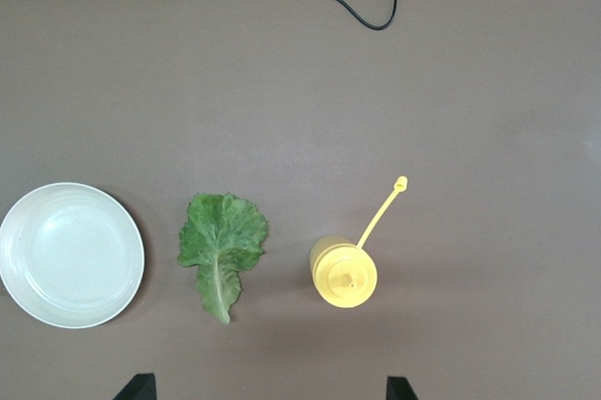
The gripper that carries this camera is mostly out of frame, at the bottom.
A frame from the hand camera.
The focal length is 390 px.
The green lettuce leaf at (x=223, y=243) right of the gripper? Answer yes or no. no
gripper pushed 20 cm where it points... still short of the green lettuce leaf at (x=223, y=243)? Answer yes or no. yes
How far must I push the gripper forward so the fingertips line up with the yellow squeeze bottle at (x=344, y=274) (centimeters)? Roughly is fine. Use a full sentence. Along where the gripper points, the separation between its tips and the yellow squeeze bottle at (x=344, y=274) is 22 cm.
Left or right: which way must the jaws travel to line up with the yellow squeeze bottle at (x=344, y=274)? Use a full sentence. In this image, the yellow squeeze bottle at (x=344, y=274) sits on the gripper's right.
